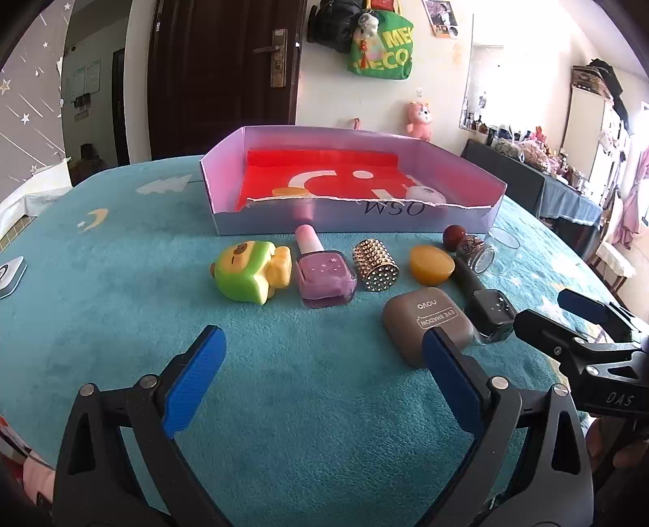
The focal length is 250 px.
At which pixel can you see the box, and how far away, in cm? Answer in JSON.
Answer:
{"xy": [357, 221], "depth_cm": 21.9}

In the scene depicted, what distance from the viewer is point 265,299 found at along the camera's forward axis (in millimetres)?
145

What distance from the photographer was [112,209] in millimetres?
245

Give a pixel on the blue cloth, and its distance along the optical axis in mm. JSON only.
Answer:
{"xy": [122, 324], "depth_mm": 120}

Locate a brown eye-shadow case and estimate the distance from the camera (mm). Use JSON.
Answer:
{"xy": [414, 315], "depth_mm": 131}

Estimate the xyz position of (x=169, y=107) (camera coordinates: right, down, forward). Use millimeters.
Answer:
(-759, -751, 901)

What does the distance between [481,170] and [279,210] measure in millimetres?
264

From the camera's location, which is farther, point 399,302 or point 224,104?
point 224,104

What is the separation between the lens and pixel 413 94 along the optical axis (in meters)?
1.134

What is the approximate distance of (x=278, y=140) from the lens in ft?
1.183

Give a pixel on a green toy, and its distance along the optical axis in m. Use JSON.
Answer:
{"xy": [248, 270], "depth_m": 0.136}

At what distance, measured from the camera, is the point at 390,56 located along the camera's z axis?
868 millimetres

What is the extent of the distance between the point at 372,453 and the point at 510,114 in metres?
2.085

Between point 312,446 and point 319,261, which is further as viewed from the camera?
point 319,261

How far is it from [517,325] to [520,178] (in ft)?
4.244

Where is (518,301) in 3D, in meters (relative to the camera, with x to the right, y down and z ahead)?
(0.174, 0.038, 0.170)

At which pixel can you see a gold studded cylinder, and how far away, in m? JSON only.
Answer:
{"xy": [375, 266], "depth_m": 0.163}

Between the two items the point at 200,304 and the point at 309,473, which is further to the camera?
the point at 200,304

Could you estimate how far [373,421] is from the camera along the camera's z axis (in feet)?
0.321

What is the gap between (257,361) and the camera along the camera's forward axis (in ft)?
0.395

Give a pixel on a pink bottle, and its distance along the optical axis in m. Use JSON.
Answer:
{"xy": [321, 272], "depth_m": 0.156}

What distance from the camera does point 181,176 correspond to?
1.117 feet

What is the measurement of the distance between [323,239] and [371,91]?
128.9cm
